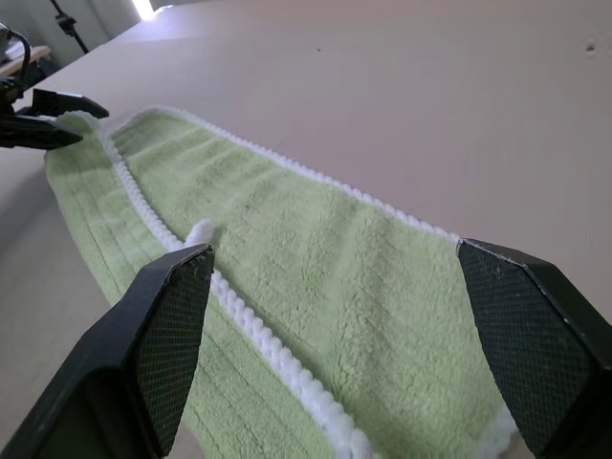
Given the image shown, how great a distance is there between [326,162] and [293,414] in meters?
0.153

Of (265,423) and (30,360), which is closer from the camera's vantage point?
(265,423)

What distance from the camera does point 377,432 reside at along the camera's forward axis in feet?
0.405

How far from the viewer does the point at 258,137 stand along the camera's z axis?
11.41 inches

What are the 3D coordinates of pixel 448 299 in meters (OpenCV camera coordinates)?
(0.057, 0.027, 0.146)

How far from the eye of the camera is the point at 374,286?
159 mm

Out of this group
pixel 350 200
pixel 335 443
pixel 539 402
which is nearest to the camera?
pixel 539 402

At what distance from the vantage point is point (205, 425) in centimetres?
13.9

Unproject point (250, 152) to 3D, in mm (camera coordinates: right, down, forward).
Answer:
(-37, -56, 275)

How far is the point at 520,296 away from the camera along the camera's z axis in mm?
73

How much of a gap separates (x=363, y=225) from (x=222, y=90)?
0.266 m

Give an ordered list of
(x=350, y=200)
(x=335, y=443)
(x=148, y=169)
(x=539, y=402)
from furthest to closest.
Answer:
(x=148, y=169)
(x=350, y=200)
(x=335, y=443)
(x=539, y=402)

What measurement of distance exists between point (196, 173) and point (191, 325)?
0.677 feet

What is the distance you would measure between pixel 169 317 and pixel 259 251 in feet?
0.420

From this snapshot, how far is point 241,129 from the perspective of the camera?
0.309 meters

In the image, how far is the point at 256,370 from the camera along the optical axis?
0.148 meters

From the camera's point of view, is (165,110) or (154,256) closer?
(154,256)

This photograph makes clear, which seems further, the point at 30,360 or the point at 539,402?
the point at 30,360

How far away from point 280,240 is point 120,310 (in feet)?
0.444

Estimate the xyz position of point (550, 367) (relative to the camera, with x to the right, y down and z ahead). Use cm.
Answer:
(4.3, 2.4, 6.4)

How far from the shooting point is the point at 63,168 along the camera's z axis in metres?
0.331

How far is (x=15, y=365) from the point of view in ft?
0.689

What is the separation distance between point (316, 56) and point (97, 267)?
27.9 cm
